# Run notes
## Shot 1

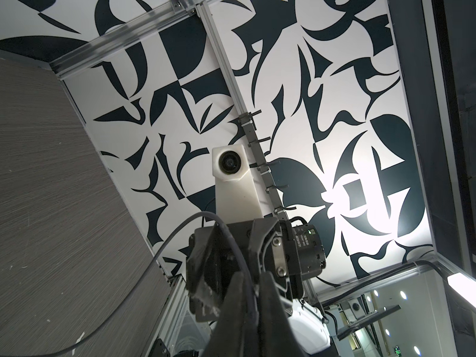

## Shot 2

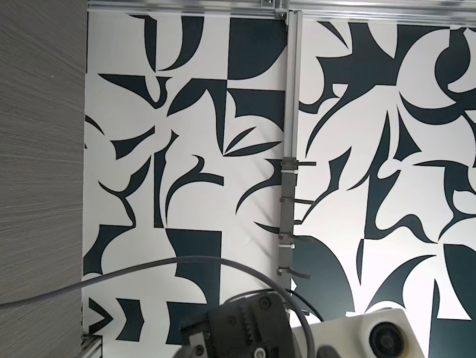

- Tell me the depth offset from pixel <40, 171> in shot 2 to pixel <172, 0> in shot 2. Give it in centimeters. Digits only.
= 16.4
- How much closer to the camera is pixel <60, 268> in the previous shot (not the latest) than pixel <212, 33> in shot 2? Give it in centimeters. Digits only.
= 26.6
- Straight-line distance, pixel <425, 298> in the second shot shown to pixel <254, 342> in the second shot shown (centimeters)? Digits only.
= 67.4
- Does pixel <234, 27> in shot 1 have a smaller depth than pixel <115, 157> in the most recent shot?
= Yes.
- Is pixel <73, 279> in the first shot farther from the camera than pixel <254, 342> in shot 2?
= Yes.
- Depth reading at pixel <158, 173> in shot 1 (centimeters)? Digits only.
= 70.0
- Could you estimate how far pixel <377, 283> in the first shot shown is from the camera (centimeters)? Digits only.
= 72.4
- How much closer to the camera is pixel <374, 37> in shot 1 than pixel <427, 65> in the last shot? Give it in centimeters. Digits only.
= 10.0
